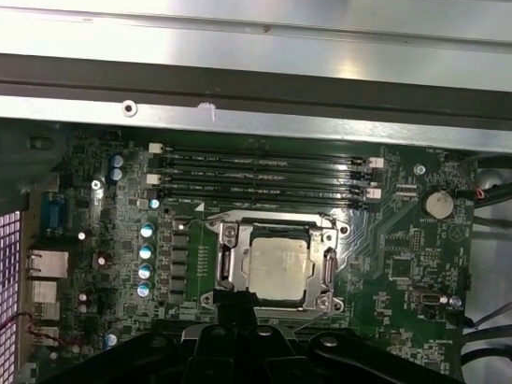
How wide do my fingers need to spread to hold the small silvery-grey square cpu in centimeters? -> About 4.1 centimetres across.
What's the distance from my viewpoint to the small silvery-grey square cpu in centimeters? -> It's roughly 25.9 centimetres from the lens.
